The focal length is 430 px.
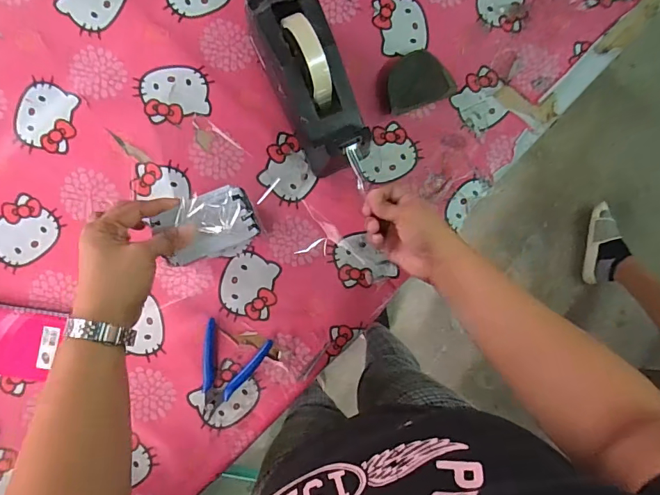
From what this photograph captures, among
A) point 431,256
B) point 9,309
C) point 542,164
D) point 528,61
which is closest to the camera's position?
point 431,256

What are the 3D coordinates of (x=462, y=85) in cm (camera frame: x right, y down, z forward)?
(17.5, -21.4, 57.0)

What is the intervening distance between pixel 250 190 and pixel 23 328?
31.6 cm

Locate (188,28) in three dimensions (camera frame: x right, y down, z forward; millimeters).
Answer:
(-177, -274, 537)

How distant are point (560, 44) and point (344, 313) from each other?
465mm

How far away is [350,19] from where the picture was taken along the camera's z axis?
0.557 meters

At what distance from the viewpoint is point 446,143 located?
56.9 centimetres

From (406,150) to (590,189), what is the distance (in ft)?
2.961

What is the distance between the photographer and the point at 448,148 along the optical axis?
1.868 ft

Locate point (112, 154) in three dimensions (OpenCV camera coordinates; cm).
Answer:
(-26.9, -11.5, 53.1)

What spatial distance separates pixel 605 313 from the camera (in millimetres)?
1399

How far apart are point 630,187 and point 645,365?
66.0 centimetres

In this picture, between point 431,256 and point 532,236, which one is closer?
point 431,256

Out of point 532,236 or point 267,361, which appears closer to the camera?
point 267,361

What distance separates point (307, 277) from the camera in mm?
556

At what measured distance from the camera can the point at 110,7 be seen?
0.527 meters

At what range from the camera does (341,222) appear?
552 millimetres

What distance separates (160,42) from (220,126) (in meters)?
0.127

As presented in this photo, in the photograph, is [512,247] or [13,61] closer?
[13,61]

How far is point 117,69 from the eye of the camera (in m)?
0.532

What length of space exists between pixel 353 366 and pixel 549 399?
2.957 feet

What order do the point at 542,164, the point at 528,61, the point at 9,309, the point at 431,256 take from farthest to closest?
1. the point at 542,164
2. the point at 528,61
3. the point at 9,309
4. the point at 431,256

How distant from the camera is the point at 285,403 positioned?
0.548 m
